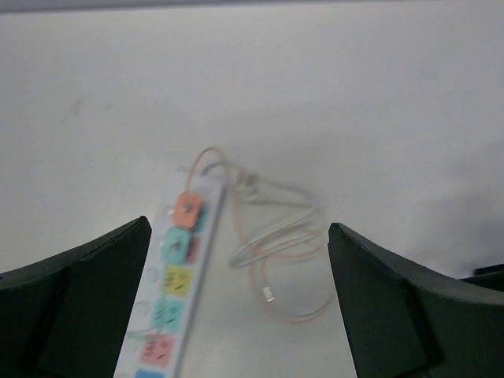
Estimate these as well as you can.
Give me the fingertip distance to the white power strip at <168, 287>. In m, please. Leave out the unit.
0.282
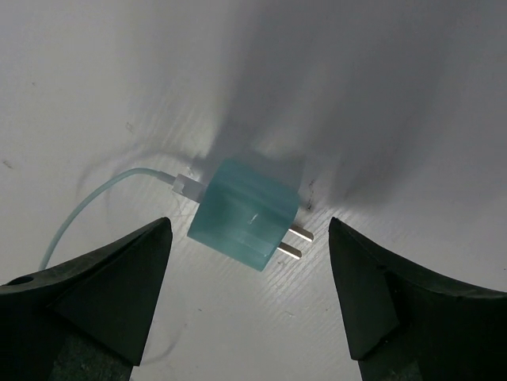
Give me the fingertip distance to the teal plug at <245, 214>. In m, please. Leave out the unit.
0.009
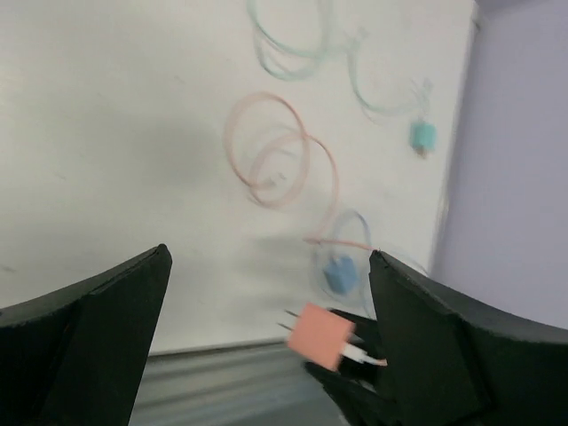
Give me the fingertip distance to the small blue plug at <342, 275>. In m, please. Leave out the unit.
0.374
